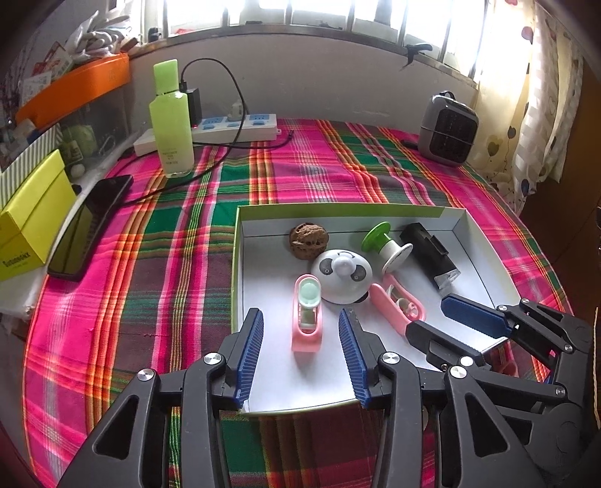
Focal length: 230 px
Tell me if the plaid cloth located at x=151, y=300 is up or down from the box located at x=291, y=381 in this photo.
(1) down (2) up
(2) up
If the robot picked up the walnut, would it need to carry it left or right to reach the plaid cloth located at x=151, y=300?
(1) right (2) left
(2) left
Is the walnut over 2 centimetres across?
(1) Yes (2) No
(1) Yes
